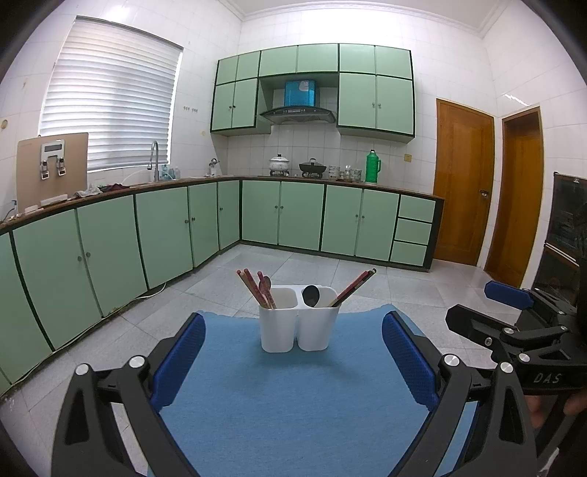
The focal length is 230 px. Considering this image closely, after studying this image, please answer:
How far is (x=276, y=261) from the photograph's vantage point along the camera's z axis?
2.167 metres

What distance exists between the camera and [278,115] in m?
2.099

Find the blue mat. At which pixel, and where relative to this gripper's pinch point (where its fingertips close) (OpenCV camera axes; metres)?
[294, 404], offset (0.001, 0.221, 0.178)

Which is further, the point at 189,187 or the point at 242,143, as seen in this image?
the point at 242,143

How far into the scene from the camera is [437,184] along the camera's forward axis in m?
2.184

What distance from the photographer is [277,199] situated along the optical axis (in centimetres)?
230.0

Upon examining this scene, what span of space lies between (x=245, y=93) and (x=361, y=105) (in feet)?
4.338

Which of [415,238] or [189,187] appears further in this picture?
[415,238]

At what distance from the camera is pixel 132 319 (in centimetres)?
110.9

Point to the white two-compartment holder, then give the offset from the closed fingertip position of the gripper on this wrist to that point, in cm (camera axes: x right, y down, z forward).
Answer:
(298, 318), offset (0.9, 9.0, 26.4)

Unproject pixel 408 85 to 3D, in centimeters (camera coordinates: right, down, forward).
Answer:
(114.0, -163.0, 156.9)

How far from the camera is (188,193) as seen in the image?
5.205ft

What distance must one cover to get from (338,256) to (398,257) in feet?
2.042

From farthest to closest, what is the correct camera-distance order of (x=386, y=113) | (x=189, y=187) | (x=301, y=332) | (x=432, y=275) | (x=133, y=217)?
1. (x=432, y=275)
2. (x=386, y=113)
3. (x=189, y=187)
4. (x=133, y=217)
5. (x=301, y=332)

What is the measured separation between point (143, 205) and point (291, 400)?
4.716 feet

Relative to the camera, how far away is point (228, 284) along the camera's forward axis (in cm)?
166.9

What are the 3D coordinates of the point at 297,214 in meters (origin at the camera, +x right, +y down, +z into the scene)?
(0.044, -0.364, 2.284)

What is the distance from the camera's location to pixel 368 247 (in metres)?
2.158

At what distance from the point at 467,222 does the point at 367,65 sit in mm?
2170
